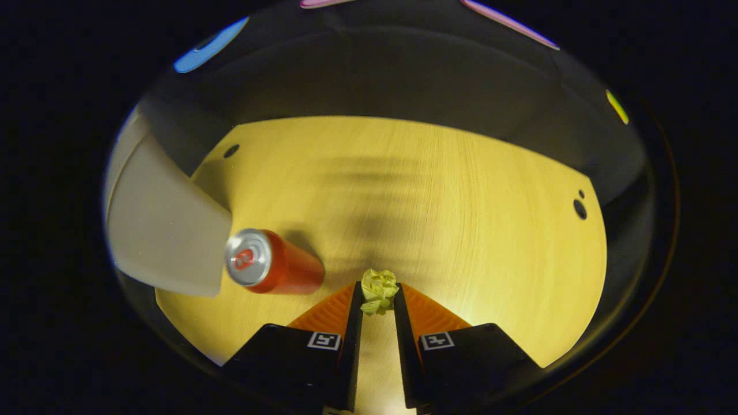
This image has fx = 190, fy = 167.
how far away is the yellow wooden table located at 450,219 from the red pop can located at 271,268
I need it in cm. Round it.
The estimated distance from the yellow wooden table located at 450,219 to the red pop can located at 271,268 is 21 cm.
i need the depth for the red pop can located at 271,268
I need it in cm. Round it.
In camera coordinates, the red pop can located at 271,268 has a depth of 12 cm.
What is the distance between the camera and the crumpled yellow paper located at 378,291? I need it in cm. Round it.
The depth at the crumpled yellow paper located at 378,291 is 13 cm.
How far back from the lens is the yellow wooden table located at 450,219? I need it in cm. Round it.
The distance from the camera to the yellow wooden table located at 450,219 is 23 cm.
Estimate the camera's range to the point at 331,319. I need it in cm. Round it.
The z-distance from the camera to the point at 331,319 is 9 cm.
Roughly how far is the point at 247,305 from the crumpled yellow paper located at 378,291 in the actual scene? I need it in cm. Round it.
The real-world distance between the point at 247,305 and the crumpled yellow paper located at 378,291 is approximately 21 cm.
For the point at 384,191 and the point at 422,255, how much farther from the camera is the first? I need it in cm. Round it.
The range offset of the point at 384,191 beyond the point at 422,255 is 4 cm.
